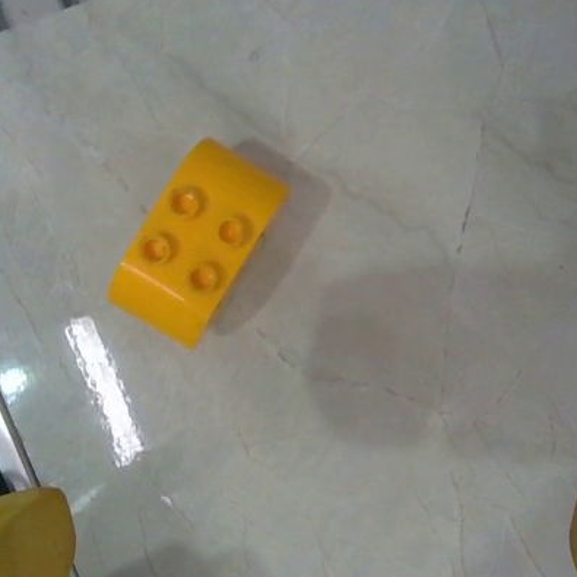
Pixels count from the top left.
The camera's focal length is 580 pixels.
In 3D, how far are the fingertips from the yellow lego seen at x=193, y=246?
About 9.9 cm from the yellow lego seen at x=193, y=246.
